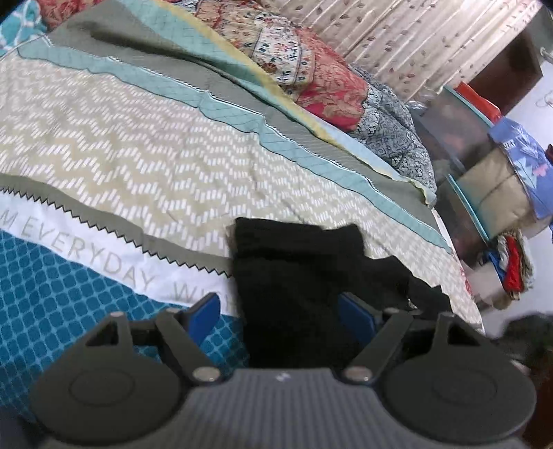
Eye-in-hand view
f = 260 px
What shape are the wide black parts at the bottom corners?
They are rounded, like flat discs.
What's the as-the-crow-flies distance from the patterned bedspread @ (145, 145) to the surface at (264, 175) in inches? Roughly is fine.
8 in
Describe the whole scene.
A bed with a zigzag-patterned cover in cream, grey and blue fills most of the view, and a crumpled black garment lies near its edge. Colourful patterned fabrics are at the far side, with a pale curtain and a pile of belongings at the upper right. A black gripper with blue-grey tips is in the foreground.
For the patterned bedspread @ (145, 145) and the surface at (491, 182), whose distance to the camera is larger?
The surface at (491, 182)
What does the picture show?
A black garment lies on a bed with a patterned cover, with a dark gripper's two jaws reaching in from the bottom edge.
